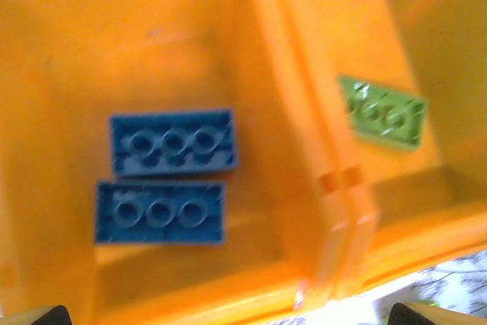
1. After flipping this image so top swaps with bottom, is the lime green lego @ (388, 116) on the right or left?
Right
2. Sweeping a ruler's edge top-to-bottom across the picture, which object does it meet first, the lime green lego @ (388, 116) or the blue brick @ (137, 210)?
The lime green lego
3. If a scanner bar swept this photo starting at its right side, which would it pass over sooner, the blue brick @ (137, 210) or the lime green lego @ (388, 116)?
The lime green lego
